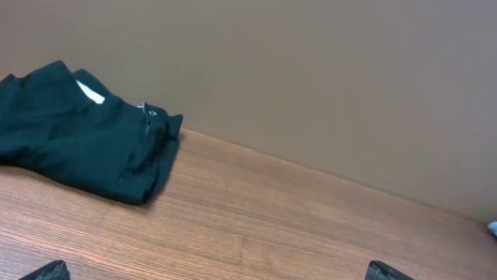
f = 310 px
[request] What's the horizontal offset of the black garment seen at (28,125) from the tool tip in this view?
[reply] 250 mm left.
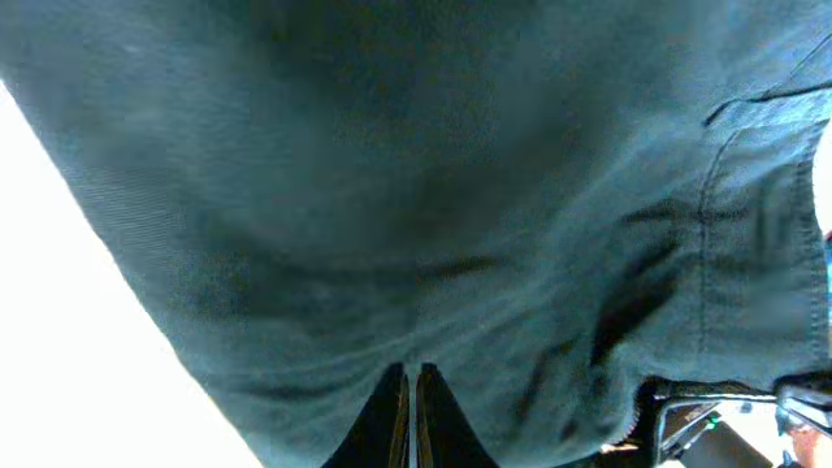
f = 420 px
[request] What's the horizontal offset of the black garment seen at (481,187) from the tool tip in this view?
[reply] 19 mm right.
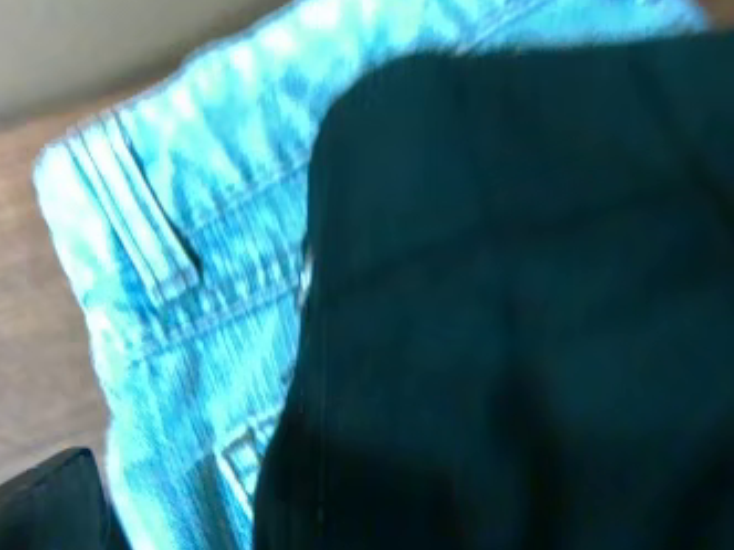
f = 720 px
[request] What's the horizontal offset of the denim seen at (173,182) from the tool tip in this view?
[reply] 68 mm left.
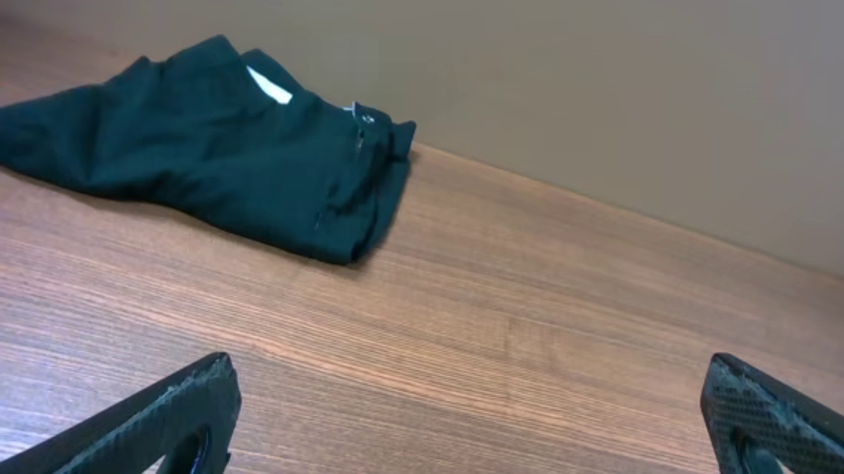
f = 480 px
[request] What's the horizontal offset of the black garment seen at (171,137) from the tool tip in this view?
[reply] 250 mm left.
